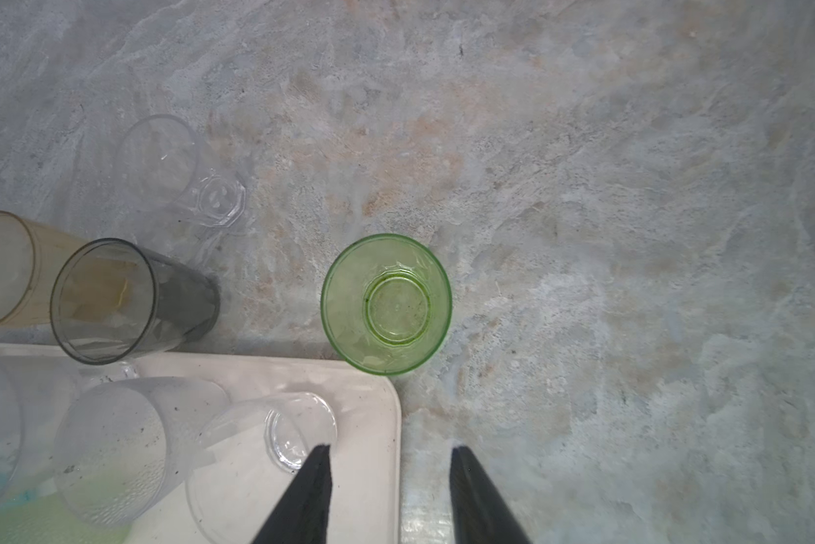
Using the gripper's own axes, the move from the fingertips to the tray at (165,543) is 17.4 centimetres to the left, 20.5 centimetres down and 8.3 centimetres forward.
Depth-wise, along the approach, the bright green smooth tumbler lies in front of the fingers by 16.8 centimetres.
